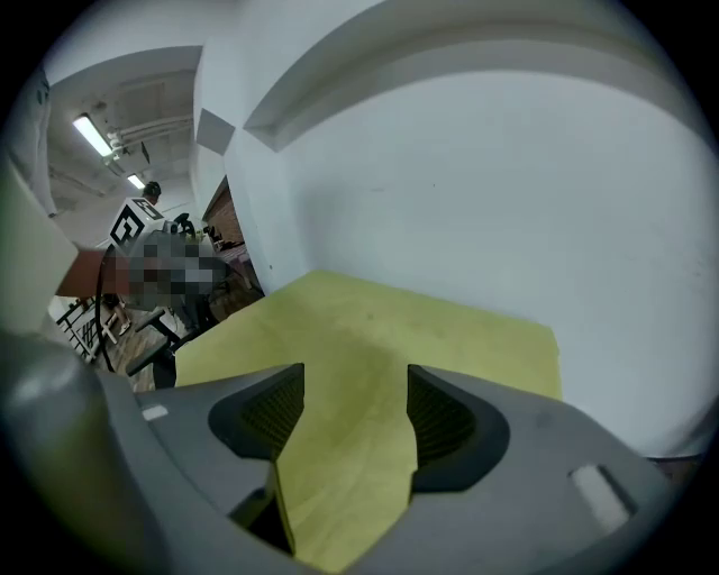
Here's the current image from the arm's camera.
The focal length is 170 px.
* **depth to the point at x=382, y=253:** 23.0 in
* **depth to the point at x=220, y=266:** 8.7 in
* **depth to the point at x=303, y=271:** 40.7 in
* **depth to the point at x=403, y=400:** 9.0 in
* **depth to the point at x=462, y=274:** 16.9 in
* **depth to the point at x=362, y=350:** 12.9 in
